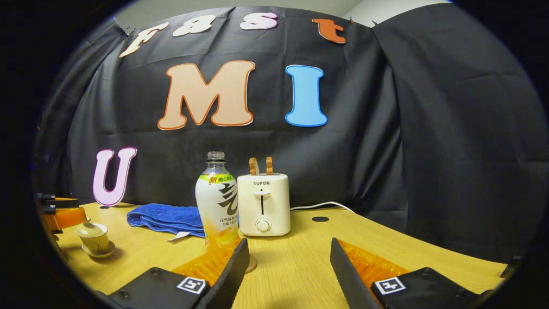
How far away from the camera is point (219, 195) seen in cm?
22.3

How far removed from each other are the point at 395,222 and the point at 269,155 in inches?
24.56

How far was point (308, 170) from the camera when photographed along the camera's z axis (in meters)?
0.637

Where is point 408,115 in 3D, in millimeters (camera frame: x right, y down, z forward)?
(546, -199, 558)

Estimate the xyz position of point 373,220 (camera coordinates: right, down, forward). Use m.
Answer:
(0.423, 0.320, 0.619)

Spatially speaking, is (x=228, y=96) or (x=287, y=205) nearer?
(x=287, y=205)

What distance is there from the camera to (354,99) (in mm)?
644

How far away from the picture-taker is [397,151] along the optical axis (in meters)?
0.606

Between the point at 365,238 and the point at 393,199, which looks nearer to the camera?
the point at 365,238

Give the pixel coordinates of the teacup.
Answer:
(93, 237)

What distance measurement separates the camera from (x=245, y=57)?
63.8 cm

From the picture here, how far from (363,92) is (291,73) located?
316 mm

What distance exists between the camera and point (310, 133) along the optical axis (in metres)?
0.653

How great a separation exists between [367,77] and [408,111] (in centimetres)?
24.5

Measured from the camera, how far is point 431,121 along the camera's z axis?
448 mm

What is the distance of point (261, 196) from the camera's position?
0.383m

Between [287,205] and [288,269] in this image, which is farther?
[287,205]

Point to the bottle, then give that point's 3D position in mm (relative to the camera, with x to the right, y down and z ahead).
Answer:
(218, 203), at (-78, 74, 222)

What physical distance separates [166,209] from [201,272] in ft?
1.824
